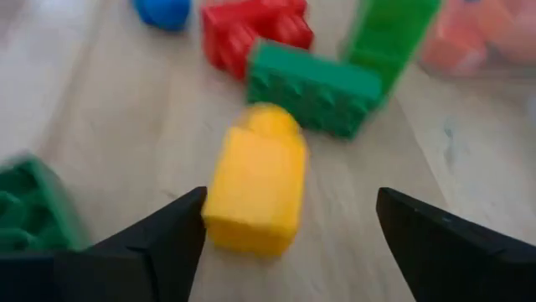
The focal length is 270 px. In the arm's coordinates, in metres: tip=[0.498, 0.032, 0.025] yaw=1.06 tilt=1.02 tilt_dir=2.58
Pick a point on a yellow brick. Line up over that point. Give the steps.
Yellow brick: at (255, 181)
Spot straight below the gripper: (296, 198)
Gap right in the picture ≈ -0.017 m
Gap up in the picture ≈ -0.004 m
Picture right, in the arm's axes = (cos(yaw), sin(yaw)) = (cos(1.06), sin(1.06)) = (0.489, 0.872)
Picture up, in the arm's axes = (-sin(yaw), cos(yaw)) = (-0.872, 0.489)
Move = gap right × picture right + gap up × picture up = -0.017 × (0.489, 0.872) + (-0.004) × (-0.872, 0.489) = (-0.005, -0.017) m
Goal = tip + move = (0.498, 0.032) + (-0.005, -0.017) = (0.493, 0.015) m
Distance to move = √((-0.005)² + (-0.017)²) = 0.018 m
Lined up already (within 0.02 m)? 0.018 < 0.02, so yes
